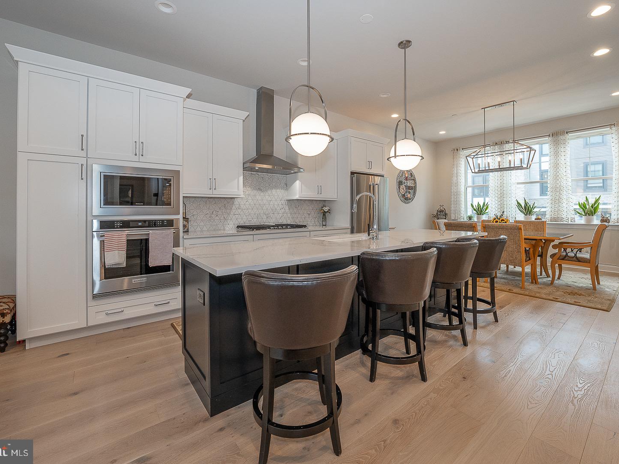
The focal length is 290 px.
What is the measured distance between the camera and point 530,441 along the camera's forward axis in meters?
1.46

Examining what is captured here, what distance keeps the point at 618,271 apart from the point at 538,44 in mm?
4687

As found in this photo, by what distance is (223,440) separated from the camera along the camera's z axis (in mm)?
1465

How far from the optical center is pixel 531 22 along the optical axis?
2.84 meters

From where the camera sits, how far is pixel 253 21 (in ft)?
9.13

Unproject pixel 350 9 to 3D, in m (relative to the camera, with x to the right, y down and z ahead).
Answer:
(0.37, -1.99, 2.61)

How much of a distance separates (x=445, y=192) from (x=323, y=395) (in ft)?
23.9

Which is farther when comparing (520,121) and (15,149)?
(520,121)

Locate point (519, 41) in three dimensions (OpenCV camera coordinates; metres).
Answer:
(2.26, -2.04, 3.16)

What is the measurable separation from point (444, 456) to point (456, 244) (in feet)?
4.59

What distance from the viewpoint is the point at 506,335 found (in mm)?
2715

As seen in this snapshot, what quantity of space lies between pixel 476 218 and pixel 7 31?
8.32 meters

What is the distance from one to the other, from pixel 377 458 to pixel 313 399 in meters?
0.53

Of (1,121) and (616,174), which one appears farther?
(616,174)

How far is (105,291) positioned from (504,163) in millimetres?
6202

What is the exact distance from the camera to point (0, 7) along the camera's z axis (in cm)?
254

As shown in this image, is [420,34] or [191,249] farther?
[420,34]

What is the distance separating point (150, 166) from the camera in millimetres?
2919

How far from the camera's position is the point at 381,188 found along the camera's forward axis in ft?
17.3

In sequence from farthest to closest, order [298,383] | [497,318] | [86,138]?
[497,318]
[86,138]
[298,383]

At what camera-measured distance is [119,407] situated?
170cm

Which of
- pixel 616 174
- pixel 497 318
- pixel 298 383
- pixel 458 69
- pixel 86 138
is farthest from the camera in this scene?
pixel 616 174

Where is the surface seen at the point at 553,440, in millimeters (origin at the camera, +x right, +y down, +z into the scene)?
(1209, 1036, 1467)
